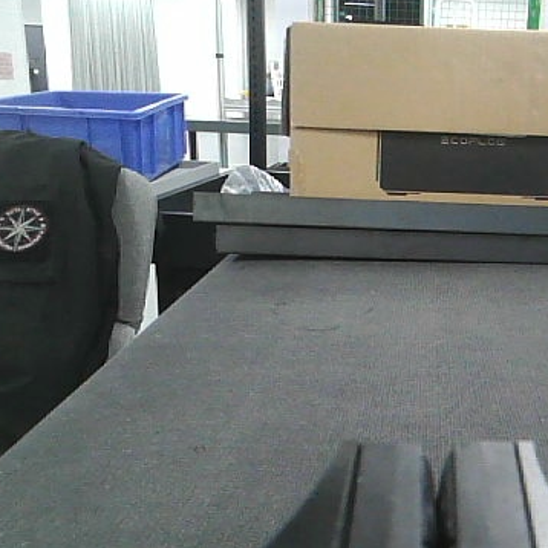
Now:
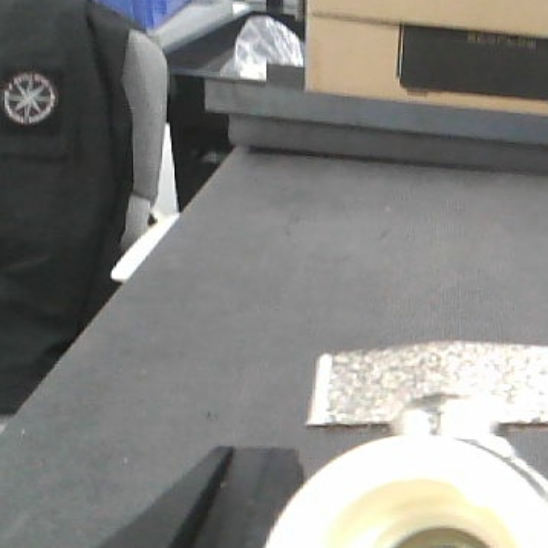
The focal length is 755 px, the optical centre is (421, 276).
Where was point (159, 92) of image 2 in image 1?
[148, 220]
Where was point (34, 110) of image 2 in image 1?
[24, 239]
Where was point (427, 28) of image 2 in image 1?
[403, 133]
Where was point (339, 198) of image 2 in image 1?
[324, 287]
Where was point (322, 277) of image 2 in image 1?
[310, 343]
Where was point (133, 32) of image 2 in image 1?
[125, 169]
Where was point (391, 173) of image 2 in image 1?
[374, 268]
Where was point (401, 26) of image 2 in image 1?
[379, 133]
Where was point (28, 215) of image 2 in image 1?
[12, 338]
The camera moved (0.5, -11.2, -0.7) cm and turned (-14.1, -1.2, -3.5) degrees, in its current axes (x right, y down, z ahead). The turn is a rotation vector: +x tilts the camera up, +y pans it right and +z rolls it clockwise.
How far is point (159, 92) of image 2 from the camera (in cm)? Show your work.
Match in image 1: (148, 220)
Lens distortion: small
Without the rotation = (148, 220) rotated by (14.1, 1.2, 3.5) degrees = (162, 10)
Shift in y = 10 - 92 = -82 px
Pixels from centre = 10 - 276 = -266 px
Depth = (focal length · move down - pixels from centre · move ahead) / shift = (755 · (-11.2) - (-266) · (-0.7)) / (-82) = (-8456 - 186.2) / (-82) = -8642.2 / (-82) = 105.4 cm
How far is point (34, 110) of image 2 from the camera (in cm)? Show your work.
Match in image 1: (24, 239)
Lens distortion: small
Without the rotation = (24, 239) rotated by (14.1, 1.2, 3.5) degrees = (35, 23)
Shift in y = 23 - 110 = -87 px
Pixels from centre = 23 - 276 = -253 px
Depth = (focal length · move down - pixels from centre · move ahead) / shift = (755 · (-11.2) - (-253) · (-0.7)) / (-87) = (-8456 - 177.1) / (-87) = -8633.1 / (-87) = 99.2 cm
